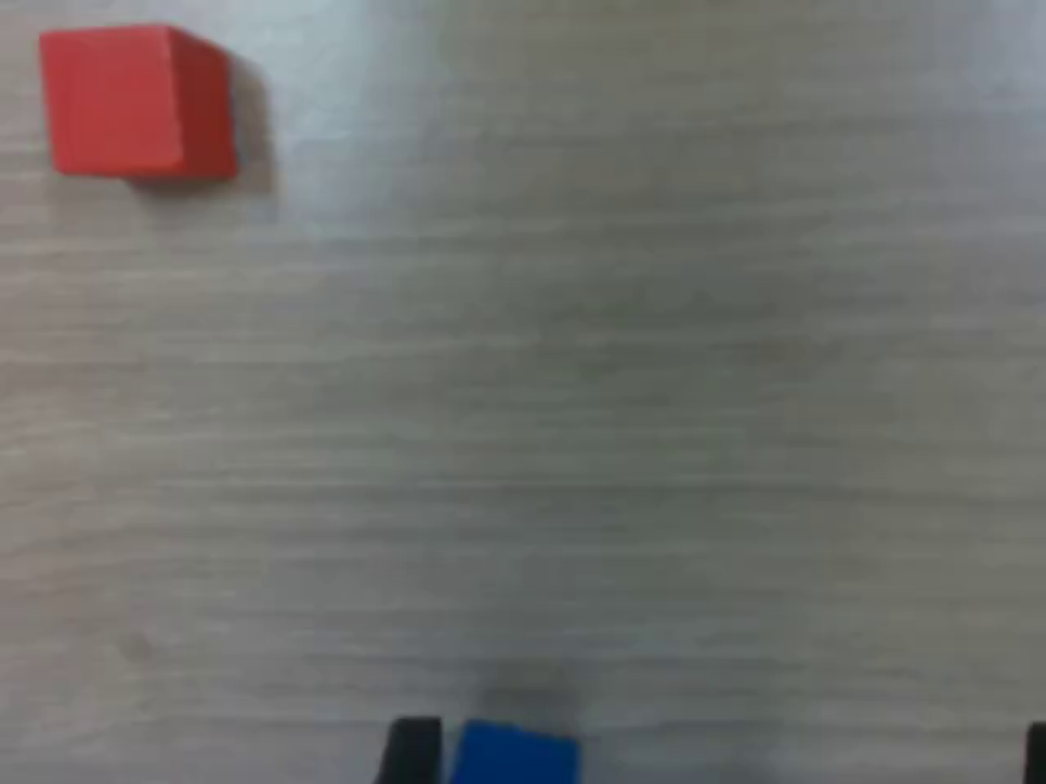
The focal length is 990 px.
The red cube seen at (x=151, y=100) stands 2.6 cm high.
